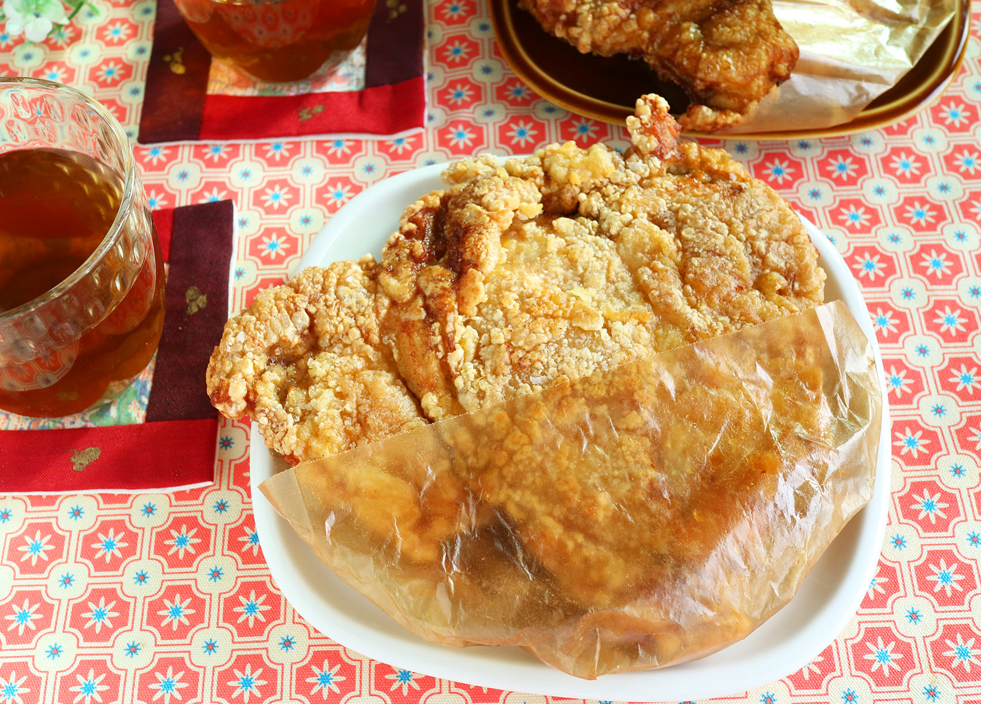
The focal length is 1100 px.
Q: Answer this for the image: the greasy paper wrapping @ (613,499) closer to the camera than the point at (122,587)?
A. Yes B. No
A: A.
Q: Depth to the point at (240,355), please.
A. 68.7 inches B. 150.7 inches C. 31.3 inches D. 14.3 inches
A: D.
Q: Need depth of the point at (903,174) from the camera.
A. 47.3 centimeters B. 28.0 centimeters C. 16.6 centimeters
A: A.
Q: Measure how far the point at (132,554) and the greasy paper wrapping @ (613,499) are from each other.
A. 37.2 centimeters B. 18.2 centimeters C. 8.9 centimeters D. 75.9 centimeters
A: B.
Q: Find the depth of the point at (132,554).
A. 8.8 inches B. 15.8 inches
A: B.
